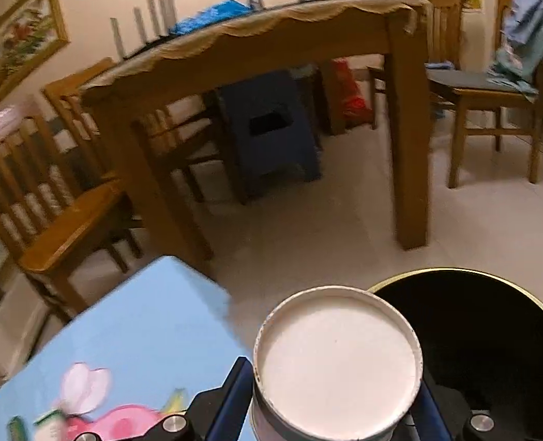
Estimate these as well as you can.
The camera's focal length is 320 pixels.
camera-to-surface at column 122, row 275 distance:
131.3 centimetres.
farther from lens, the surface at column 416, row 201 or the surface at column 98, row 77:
The surface at column 416, row 201.
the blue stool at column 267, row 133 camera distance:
137.6 centimetres.
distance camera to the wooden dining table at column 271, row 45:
63.7 centimetres.
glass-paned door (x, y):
Can't see any glass-paned door.
